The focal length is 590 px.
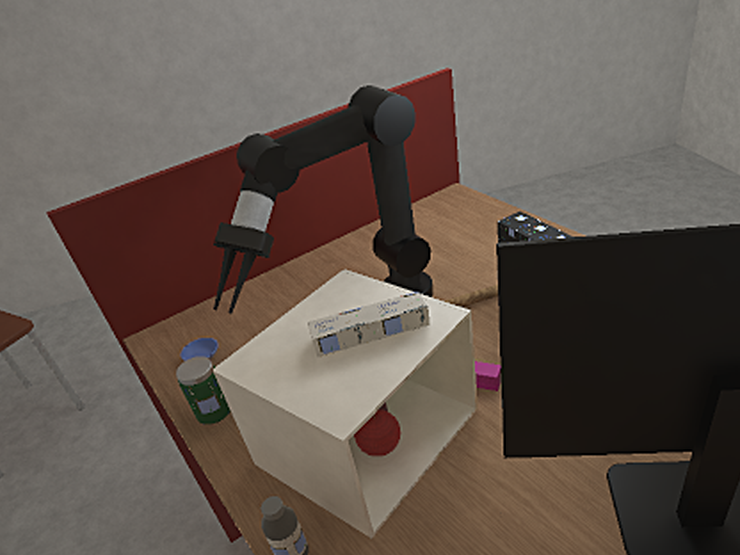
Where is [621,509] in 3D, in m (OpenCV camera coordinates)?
(0.367, 0.338, 0.814)

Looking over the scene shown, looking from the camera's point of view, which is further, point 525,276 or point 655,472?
point 655,472

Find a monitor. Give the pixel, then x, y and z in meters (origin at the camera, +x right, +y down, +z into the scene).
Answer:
[717,353], at (0.390, 0.084, 0.634)

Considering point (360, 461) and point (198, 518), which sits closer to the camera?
point (360, 461)

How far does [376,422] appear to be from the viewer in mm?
947

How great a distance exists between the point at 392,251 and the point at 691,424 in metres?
0.698

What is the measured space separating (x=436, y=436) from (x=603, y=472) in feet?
0.907

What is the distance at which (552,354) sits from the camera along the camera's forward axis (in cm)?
66.0

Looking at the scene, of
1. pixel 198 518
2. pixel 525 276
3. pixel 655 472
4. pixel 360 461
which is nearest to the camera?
pixel 525 276

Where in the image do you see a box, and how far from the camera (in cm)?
(369, 322), 87.5 cm

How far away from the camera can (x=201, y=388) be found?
1.065m

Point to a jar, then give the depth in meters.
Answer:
(201, 390), 1.067 meters

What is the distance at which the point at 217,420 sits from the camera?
111.2 centimetres

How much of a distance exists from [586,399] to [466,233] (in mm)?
902

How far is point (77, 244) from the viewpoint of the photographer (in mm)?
1274

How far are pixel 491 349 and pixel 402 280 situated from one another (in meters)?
0.261

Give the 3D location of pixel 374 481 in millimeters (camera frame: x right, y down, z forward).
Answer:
(7, 332, 936)

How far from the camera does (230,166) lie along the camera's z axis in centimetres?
139.7

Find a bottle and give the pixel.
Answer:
(283, 532)

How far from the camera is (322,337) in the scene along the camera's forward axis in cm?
86.6

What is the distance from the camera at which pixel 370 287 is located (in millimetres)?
1017
